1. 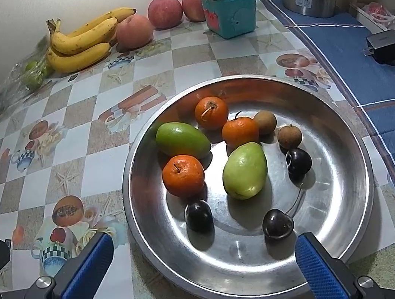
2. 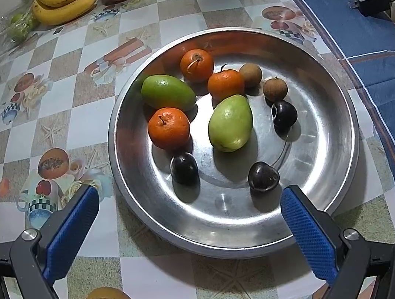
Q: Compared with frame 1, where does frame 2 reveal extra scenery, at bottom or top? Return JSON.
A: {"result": "bottom"}
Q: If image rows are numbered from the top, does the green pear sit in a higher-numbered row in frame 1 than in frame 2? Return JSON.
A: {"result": "yes"}
